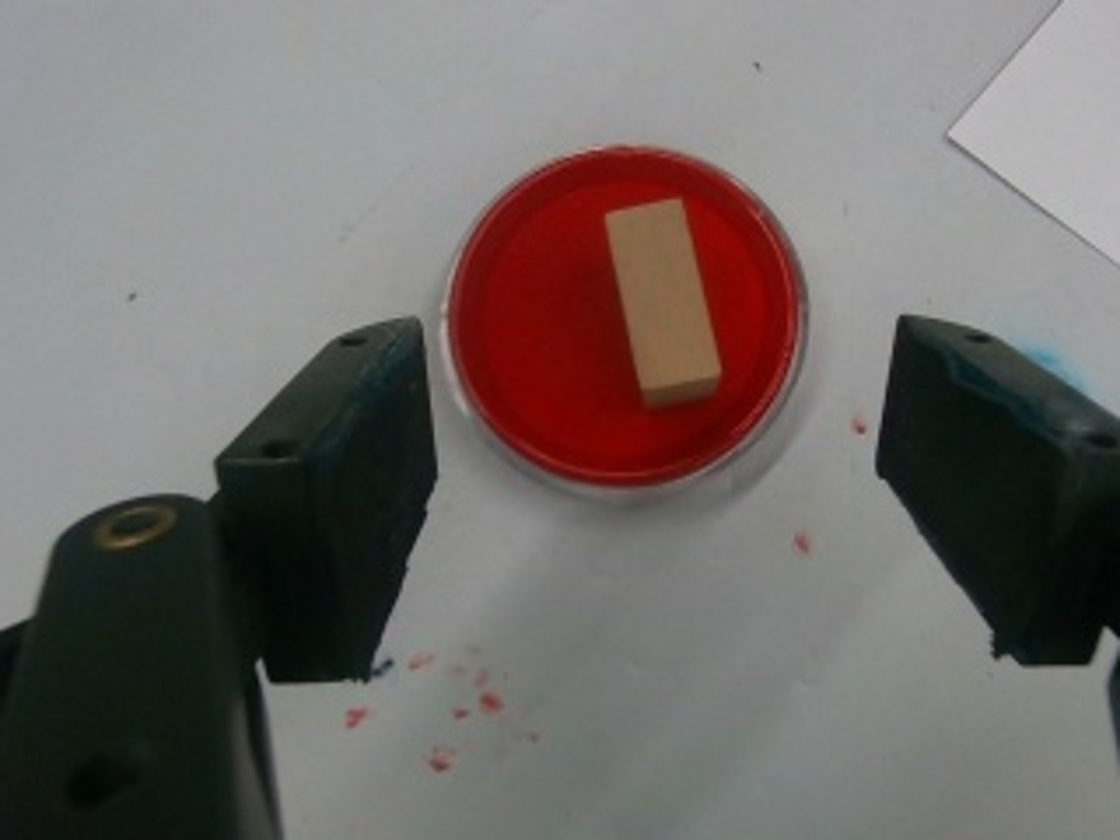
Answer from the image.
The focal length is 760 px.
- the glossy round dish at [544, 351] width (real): 0.075 m.
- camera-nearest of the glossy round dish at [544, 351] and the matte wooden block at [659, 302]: The matte wooden block.
